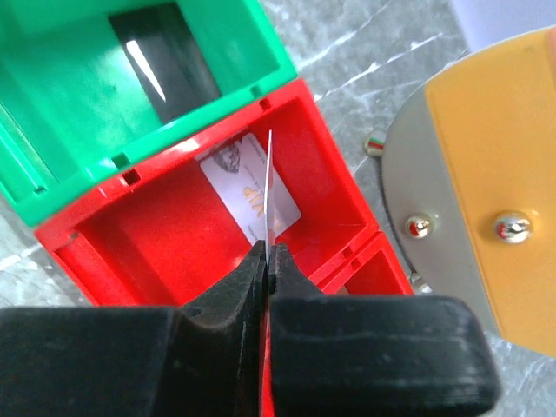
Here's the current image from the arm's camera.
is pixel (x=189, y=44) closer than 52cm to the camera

yes

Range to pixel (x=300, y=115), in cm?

22.7

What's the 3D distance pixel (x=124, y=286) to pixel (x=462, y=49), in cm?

46.3

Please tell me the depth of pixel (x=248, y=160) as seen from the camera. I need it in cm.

28.1

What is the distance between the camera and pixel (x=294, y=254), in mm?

268

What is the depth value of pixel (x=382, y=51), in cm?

36.4

